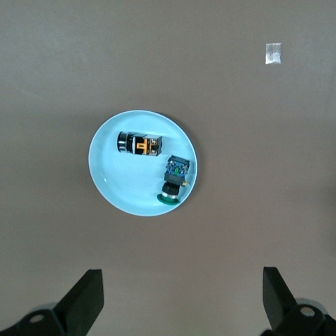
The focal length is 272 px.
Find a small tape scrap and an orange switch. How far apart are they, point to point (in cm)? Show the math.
Small tape scrap: at (274, 53), depth ~ 40.9 cm
Orange switch: at (137, 144), depth ~ 42.7 cm
Difference across the image ~ 25.1 cm
Depth difference = 42.7 - 40.9 = 1.8 cm
Distance = sqrt(difference across the image**2 + depth difference**2) = sqrt(25.1**2 + 1.8**2) = 25.2 cm
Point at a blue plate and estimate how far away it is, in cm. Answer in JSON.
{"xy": [115, 185], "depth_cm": 48.4}
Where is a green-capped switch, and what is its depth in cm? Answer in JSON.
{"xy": [175, 179], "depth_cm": 44.6}
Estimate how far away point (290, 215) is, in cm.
48.5
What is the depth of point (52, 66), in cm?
43.5
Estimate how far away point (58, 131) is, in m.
0.466
